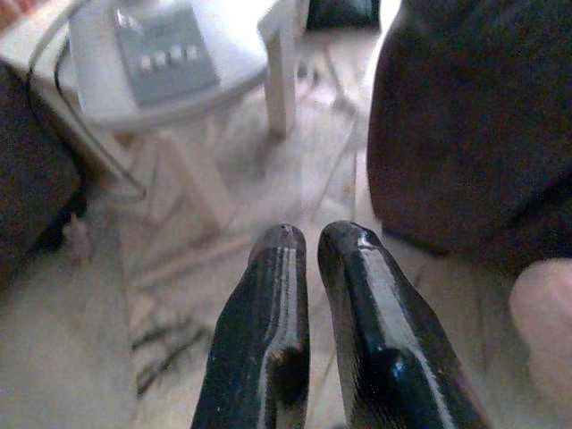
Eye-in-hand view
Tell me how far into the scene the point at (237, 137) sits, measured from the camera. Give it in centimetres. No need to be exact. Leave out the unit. 93
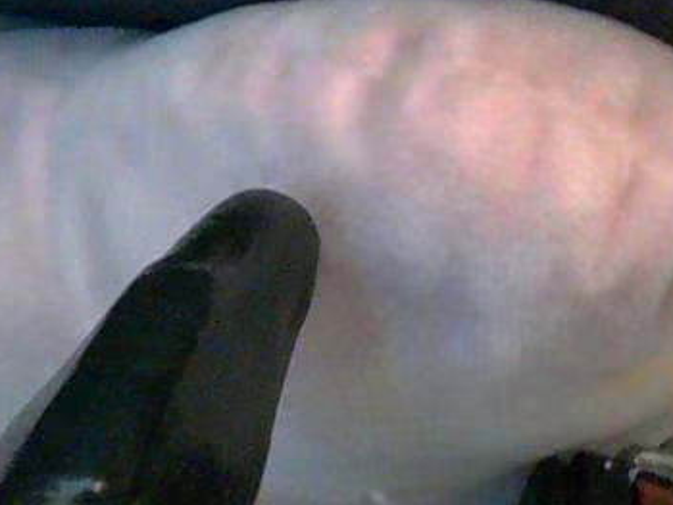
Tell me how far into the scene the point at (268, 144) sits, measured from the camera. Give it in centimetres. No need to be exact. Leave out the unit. 12
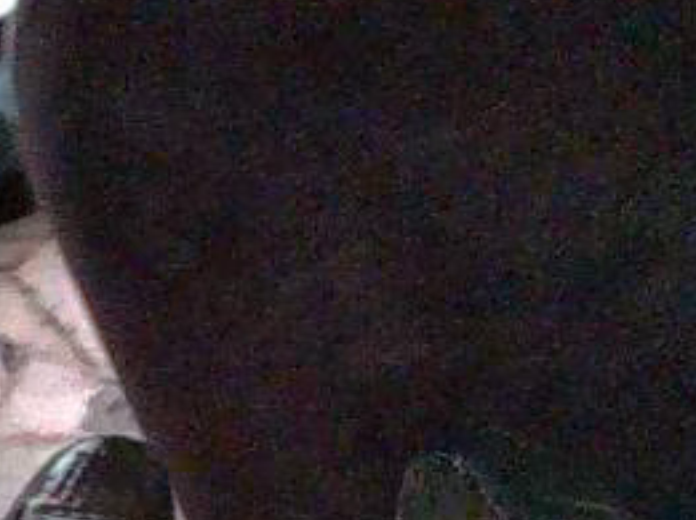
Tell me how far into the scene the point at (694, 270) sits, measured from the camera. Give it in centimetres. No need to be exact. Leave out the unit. 28
